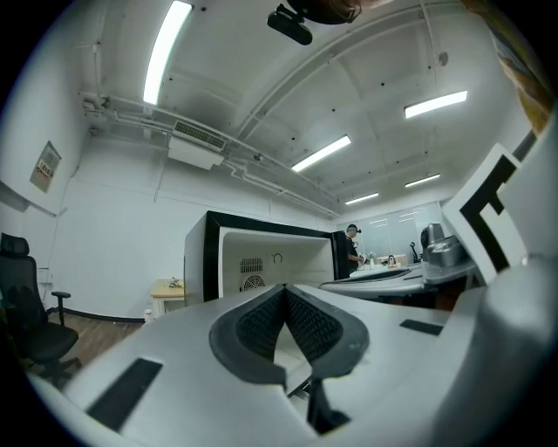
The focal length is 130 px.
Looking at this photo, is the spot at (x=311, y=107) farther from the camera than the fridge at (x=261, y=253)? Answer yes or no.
yes
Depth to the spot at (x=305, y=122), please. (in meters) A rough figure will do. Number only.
2.21
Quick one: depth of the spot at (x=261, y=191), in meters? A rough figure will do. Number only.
3.32
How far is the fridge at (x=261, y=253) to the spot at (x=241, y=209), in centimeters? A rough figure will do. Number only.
253
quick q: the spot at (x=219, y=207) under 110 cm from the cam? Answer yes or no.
no
